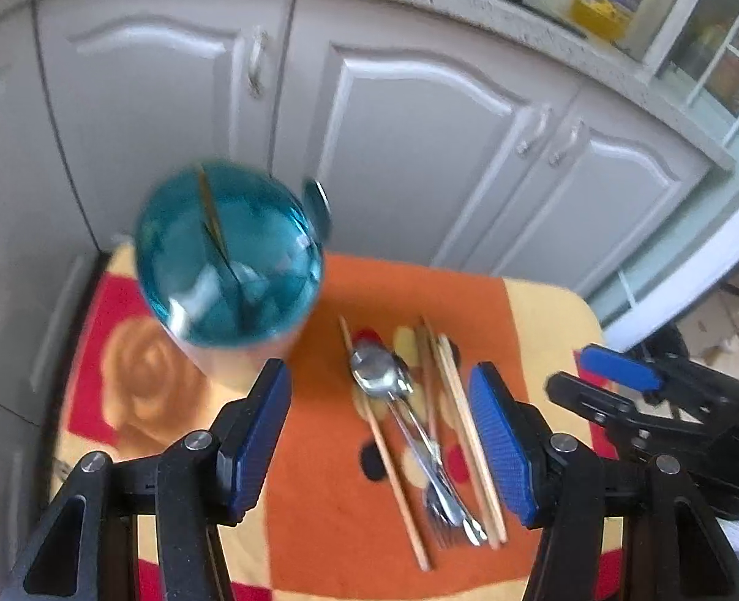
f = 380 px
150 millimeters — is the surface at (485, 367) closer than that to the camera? yes
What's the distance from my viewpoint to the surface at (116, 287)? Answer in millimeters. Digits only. 309
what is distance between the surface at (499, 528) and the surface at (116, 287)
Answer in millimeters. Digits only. 419
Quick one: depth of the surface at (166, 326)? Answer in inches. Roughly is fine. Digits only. 8
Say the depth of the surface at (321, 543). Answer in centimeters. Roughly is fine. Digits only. 24
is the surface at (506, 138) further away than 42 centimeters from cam yes
